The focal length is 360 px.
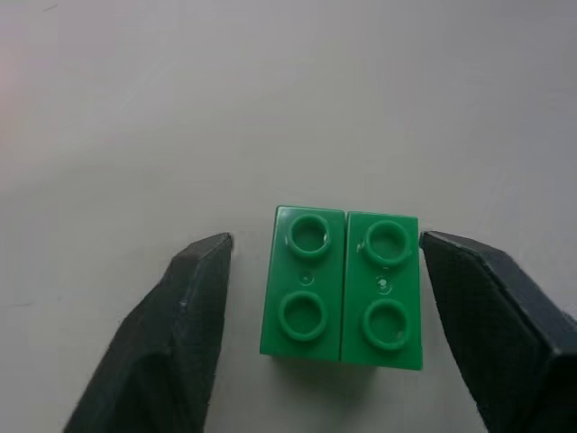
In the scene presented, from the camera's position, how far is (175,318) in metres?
0.063

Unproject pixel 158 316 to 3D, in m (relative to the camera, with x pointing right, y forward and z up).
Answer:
(-0.023, 0.063, -0.017)

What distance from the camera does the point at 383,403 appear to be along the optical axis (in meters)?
0.090

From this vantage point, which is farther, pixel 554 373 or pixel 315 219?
pixel 315 219

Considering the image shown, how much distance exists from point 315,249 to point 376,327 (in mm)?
23

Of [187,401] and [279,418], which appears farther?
[279,418]

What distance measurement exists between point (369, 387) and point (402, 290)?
2.9 centimetres

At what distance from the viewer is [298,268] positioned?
0.086 metres

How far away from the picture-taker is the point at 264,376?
0.299 ft

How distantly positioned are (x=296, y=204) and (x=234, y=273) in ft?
0.098

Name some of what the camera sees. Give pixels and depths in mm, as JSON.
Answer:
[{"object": "green cube", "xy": [343, 290], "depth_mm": 84}]

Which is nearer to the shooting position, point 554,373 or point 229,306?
point 554,373

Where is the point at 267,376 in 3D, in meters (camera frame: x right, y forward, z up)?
(-0.005, 0.091, -0.041)

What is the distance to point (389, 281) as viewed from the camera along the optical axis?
8.3 cm

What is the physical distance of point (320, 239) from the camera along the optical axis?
0.090 m

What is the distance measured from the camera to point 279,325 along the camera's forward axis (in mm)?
81

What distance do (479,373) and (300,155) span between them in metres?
0.081

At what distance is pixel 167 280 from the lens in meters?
0.070
